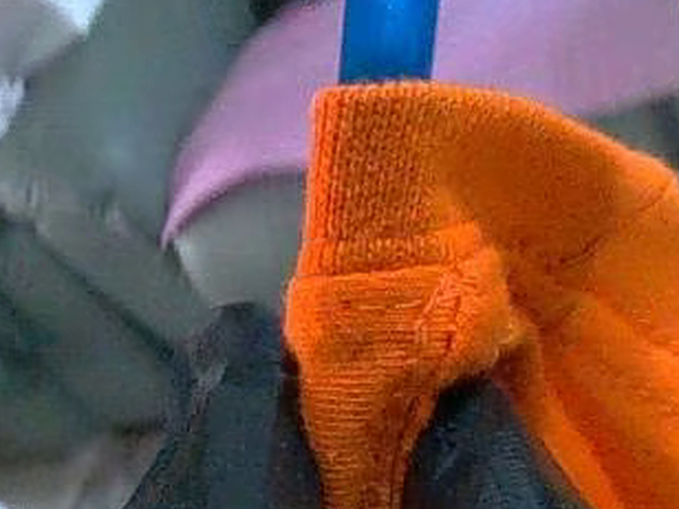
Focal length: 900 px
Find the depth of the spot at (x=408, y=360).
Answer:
Roughly 7.1 cm from the viewpoint.
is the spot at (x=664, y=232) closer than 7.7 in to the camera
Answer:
yes
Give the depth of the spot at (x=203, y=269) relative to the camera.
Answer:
Estimated at 99.7 cm.
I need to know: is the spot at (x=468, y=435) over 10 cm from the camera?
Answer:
no
